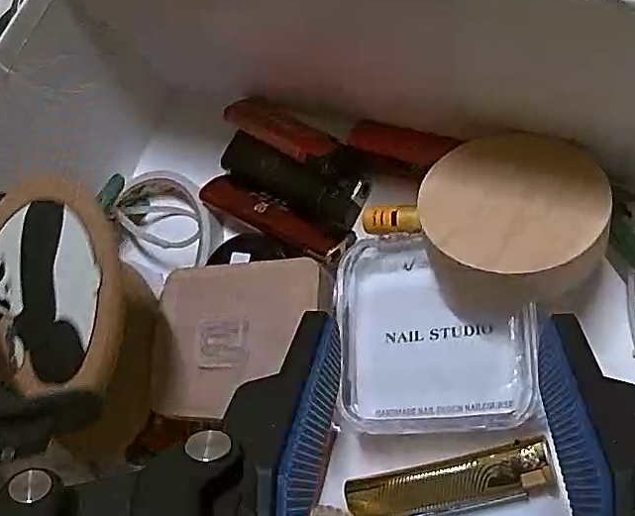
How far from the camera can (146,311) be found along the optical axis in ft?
0.792

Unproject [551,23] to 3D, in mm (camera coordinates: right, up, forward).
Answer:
(58, 59, 138)

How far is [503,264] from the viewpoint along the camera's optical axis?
180mm

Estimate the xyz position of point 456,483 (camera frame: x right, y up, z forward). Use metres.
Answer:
(0.045, -0.080, 0.201)

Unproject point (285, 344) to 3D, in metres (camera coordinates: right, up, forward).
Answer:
(-0.012, -0.031, 0.221)

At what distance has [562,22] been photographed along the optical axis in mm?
136

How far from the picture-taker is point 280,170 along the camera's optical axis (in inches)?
10.29

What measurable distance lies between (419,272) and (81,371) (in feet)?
0.398

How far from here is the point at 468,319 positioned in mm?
206

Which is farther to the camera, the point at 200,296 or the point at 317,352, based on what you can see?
the point at 200,296

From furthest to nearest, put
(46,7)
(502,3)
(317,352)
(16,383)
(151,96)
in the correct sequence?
(151,96) > (46,7) > (16,383) > (502,3) > (317,352)

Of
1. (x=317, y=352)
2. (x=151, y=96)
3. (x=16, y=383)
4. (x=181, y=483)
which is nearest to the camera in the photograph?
(x=181, y=483)

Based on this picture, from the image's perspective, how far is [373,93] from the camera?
0.727 ft

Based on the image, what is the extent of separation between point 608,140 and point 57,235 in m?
0.187

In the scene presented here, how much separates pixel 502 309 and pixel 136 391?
5.53 inches

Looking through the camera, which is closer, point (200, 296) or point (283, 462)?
point (283, 462)

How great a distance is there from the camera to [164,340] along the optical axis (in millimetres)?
245

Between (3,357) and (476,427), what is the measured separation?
0.166 meters

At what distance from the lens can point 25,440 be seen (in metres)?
0.174

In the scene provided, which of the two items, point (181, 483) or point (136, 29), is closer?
point (181, 483)

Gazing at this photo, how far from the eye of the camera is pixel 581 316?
0.668 ft

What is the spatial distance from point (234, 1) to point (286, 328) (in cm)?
11.8

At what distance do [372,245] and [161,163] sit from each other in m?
0.141
